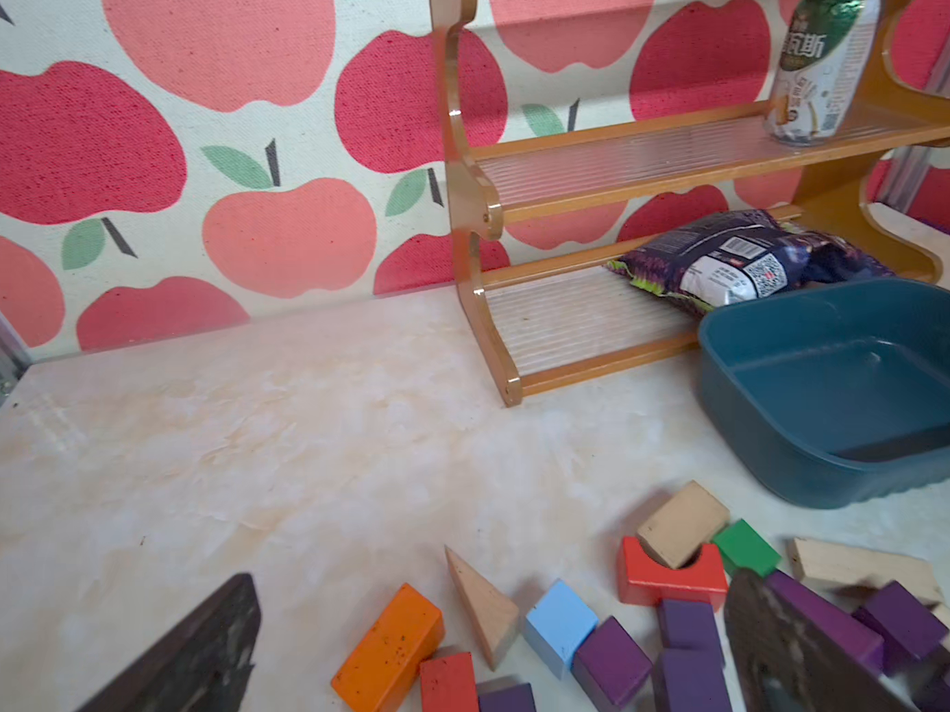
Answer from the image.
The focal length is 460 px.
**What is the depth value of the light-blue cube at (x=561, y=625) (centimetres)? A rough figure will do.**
25 centimetres

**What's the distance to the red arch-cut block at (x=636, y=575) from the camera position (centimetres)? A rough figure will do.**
27 centimetres

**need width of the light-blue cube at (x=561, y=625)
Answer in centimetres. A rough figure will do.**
4 centimetres

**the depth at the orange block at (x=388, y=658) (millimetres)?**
246 millimetres

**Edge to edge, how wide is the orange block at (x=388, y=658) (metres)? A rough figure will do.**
0.04 metres

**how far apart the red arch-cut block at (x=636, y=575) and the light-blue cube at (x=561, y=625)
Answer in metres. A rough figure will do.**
0.05 metres

